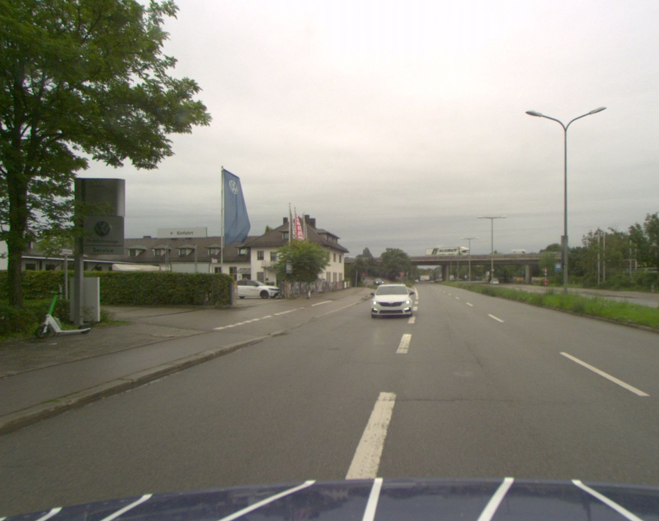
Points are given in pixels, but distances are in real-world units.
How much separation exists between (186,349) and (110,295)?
13744mm

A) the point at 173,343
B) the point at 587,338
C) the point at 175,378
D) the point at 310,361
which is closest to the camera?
the point at 175,378

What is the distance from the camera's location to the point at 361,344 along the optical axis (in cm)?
1005

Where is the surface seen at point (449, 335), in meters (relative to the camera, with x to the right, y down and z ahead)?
(3.51, 2.18, 10.68)

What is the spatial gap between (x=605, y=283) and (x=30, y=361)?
56.7m

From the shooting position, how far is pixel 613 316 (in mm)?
11399

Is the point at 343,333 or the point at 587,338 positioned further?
the point at 343,333

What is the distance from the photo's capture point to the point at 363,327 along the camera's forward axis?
1413 centimetres

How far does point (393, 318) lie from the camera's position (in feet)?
53.1

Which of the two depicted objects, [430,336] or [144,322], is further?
[144,322]

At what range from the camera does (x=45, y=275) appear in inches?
879

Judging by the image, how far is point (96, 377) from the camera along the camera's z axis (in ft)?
24.2

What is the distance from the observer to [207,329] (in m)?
13.9

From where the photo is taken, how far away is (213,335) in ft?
41.4

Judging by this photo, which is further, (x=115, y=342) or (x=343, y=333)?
(x=343, y=333)

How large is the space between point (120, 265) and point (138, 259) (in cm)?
951

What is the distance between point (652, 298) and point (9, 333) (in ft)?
125

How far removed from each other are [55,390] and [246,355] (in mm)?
3843

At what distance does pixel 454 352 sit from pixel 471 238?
59.4 m

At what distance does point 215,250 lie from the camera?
6542cm

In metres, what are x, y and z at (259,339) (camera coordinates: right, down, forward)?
(-2.04, 2.46, 12.16)

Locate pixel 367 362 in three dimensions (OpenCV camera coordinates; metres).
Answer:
(0.83, 2.13, 7.85)

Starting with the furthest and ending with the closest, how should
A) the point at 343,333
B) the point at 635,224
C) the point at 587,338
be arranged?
1. the point at 635,224
2. the point at 343,333
3. the point at 587,338
